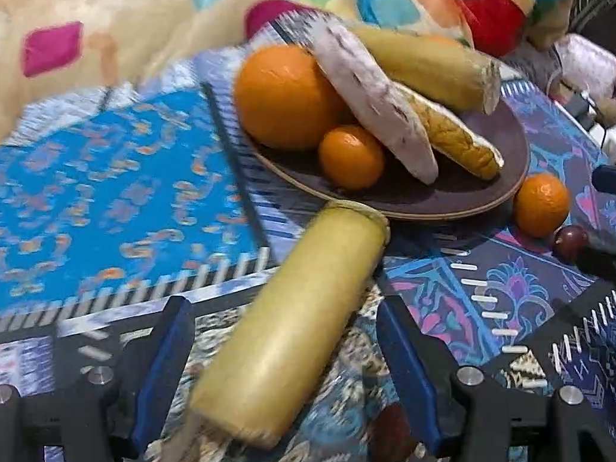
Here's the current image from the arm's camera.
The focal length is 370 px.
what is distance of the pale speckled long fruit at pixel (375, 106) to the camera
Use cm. approximately 15.4cm
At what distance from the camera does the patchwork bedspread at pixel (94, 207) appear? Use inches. approximately 7.6in
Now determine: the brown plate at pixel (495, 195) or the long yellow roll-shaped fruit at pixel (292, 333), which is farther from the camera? the brown plate
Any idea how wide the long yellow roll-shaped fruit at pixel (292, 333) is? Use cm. approximately 3.4cm
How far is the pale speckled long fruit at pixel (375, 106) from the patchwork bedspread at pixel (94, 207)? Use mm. approximately 161mm
